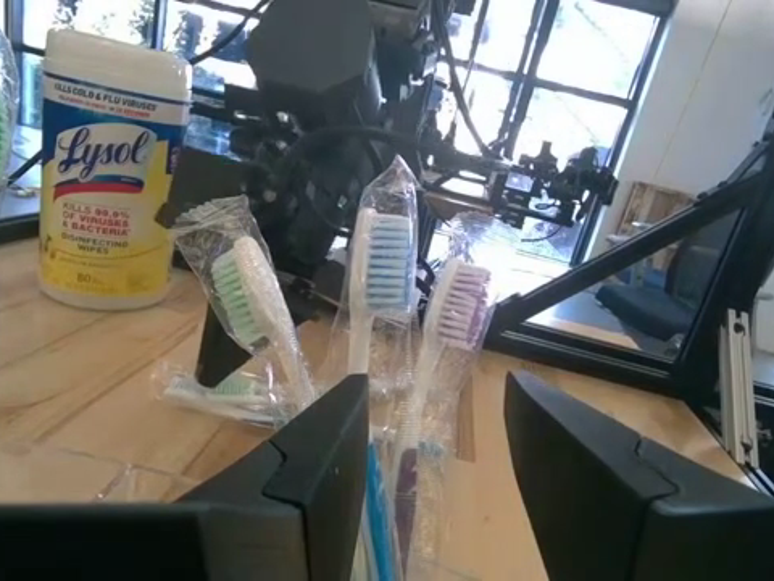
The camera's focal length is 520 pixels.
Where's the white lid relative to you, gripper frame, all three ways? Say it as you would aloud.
left two hundred sixteen millimetres, up eighty-seven millimetres, forward three hundred twenty millimetres
